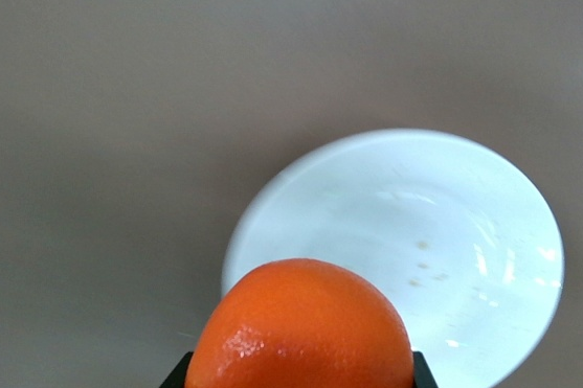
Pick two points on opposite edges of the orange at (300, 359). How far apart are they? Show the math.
Real span: about 6.7 cm
Opposite edges: (192, 359), (411, 359)
Span in pixels = 411 - 192 = 219 px
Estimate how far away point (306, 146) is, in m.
0.269
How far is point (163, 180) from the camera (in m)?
0.272
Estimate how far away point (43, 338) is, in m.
0.314
